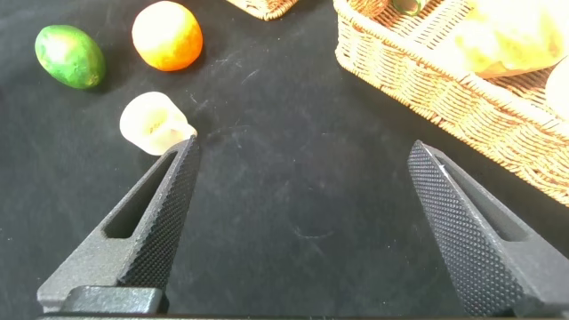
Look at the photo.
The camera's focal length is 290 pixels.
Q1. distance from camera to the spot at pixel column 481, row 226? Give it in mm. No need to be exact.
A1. about 80 millimetres

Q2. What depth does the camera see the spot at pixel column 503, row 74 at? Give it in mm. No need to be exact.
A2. about 229 millimetres

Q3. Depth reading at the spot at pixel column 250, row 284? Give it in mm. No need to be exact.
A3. about 239 millimetres

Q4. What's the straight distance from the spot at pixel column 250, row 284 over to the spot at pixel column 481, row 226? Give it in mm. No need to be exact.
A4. about 198 millimetres

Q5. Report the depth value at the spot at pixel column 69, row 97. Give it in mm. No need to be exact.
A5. about 360 millimetres

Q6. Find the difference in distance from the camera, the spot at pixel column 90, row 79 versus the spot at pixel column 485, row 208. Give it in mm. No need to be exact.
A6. about 243 millimetres

